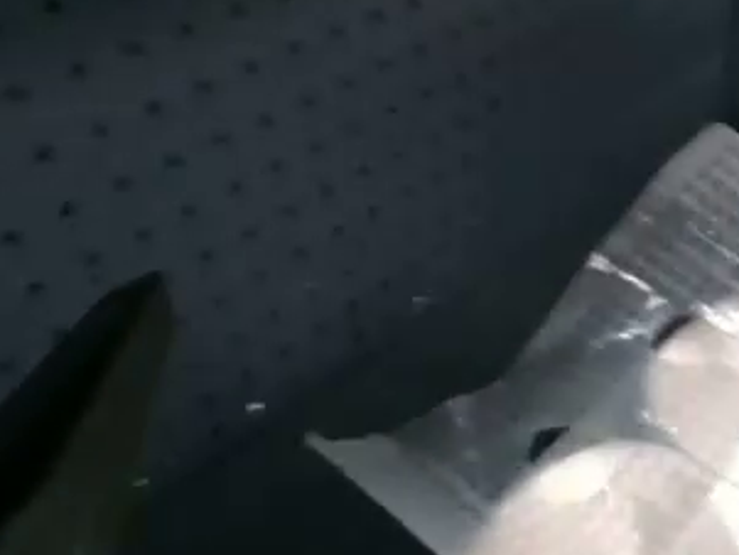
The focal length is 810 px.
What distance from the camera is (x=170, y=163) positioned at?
0.398 metres

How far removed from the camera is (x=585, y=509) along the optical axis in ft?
0.546

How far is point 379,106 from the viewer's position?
46.6 cm

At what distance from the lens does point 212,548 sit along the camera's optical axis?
15.48 inches

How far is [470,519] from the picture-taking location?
168mm

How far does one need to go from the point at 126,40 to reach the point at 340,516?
0.796 feet

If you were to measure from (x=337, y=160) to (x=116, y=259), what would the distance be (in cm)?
13.2

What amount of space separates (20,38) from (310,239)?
0.564 ft

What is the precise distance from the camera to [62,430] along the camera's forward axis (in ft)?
0.308

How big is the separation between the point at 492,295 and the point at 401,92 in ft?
0.484

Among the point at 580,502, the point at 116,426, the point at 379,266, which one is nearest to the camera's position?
the point at 116,426

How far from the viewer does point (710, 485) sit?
0.549ft

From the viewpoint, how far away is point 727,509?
0.163 m

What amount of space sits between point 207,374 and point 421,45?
0.221 metres

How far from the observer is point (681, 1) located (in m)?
0.613

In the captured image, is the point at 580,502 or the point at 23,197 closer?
the point at 580,502

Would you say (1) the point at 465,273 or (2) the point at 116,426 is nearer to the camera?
(2) the point at 116,426

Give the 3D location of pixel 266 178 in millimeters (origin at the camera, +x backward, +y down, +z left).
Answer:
(-431, -51, 53)

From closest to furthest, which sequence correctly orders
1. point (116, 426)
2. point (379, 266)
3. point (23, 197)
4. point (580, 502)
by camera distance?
1. point (116, 426)
2. point (580, 502)
3. point (23, 197)
4. point (379, 266)

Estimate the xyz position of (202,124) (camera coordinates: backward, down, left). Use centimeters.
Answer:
(-40.3, -7.3, 8.0)

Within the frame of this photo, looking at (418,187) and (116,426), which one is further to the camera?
(418,187)

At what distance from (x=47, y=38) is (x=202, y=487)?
22.7 centimetres

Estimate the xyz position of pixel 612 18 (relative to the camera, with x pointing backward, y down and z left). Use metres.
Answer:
(-0.571, -0.181, -0.170)
